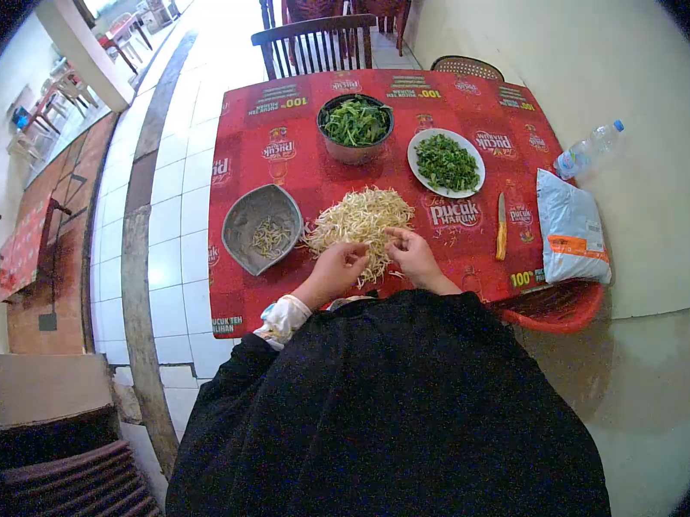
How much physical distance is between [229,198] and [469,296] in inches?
25.90

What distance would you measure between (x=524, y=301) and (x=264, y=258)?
2.186 ft

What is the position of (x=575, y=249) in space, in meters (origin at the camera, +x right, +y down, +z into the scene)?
(0.635, -0.031, 0.526)

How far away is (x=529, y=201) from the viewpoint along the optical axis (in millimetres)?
648

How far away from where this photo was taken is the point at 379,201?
0.603 m

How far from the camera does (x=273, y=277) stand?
1.973 ft

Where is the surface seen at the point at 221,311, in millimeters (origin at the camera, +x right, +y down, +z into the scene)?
(-297, 126, 579)

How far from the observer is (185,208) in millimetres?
1414

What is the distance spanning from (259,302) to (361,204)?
12.89 inches

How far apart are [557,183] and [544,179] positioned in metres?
0.043

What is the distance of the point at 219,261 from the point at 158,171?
140.6 cm

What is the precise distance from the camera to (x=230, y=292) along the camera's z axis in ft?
1.935

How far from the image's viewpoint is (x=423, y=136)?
0.661 meters

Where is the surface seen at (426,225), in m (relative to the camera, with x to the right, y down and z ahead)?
(0.199, -0.083, 0.629)

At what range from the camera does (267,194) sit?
0.622 metres

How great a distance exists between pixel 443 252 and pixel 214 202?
0.602 meters

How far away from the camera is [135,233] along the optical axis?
1.350 metres

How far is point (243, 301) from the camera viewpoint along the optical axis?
587mm
